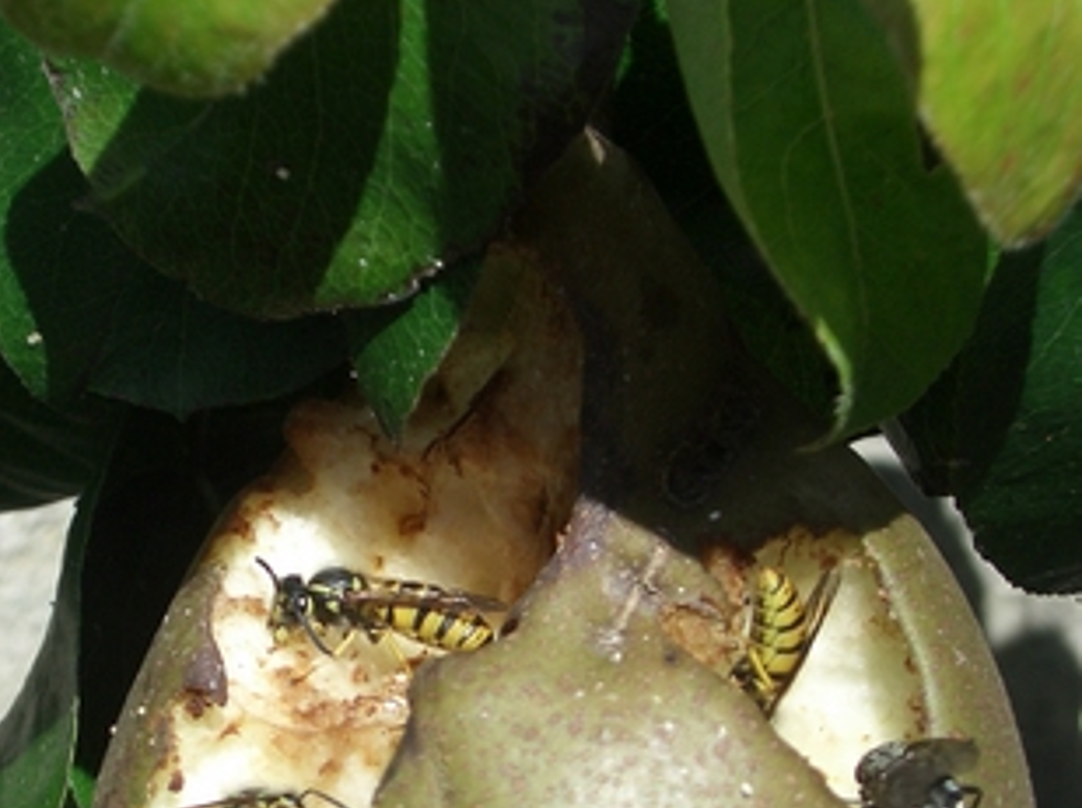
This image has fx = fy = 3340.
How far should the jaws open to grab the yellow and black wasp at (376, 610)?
0.4 cm.
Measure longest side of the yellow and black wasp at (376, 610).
1.5 cm.
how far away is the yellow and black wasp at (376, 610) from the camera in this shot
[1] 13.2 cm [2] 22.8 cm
[2]
